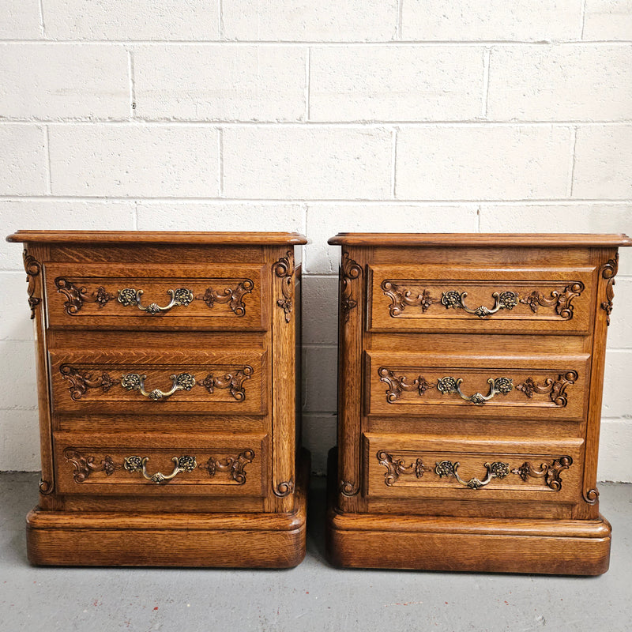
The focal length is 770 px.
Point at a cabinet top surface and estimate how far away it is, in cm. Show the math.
Location: (158, 238)
Edges: (9, 235), (305, 240)
Span in pixels = √((305 − 9)² + (240 − 235)²) = 296 px
True span ≈ 55.2 cm
Distance from the camera = focal length × true span / span in pixels = 770 × 55.2 / 296 = 143.6 cm
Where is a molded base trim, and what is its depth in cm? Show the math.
Location: (466, 543)
Edges: (326, 536), (608, 550)
Span in pixels = √((608 − 326)² + (550 − 536)²) = 282 px
True span ≈ 55.0 cm
Distance from the camera = focal length × true span / span in pixels = 770 × 55.0 / 282 = 150.2 cm
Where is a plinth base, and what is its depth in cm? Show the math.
Location: (171, 536)
Edges: (28, 543), (303, 532)
Span in pixels = √((303 − 28)² + (543 − 532)²) = 275 px
True span ≈ 53.7 cm
Distance from the camera = focal length × true span / span in pixels = 770 × 53.7 / 275 = 150.4 cm
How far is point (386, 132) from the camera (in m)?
1.837
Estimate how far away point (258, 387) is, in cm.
148.4
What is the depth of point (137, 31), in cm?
182.3
